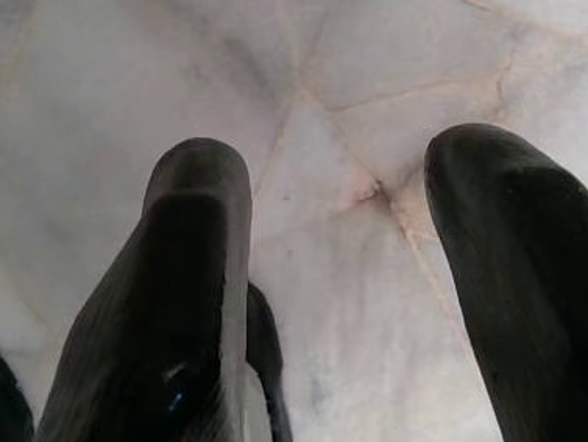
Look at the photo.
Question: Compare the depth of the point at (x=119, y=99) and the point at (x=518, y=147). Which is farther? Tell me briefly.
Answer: Looks like the point at (x=119, y=99).

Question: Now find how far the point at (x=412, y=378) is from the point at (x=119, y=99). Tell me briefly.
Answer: ~0.42 metres

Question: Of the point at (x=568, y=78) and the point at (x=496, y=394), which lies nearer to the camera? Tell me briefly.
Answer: That would be the point at (x=496, y=394).

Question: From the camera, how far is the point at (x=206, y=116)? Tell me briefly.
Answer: It's about 0.66 metres away.

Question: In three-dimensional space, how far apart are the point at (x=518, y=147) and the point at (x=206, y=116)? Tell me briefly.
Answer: roughly 0.60 metres

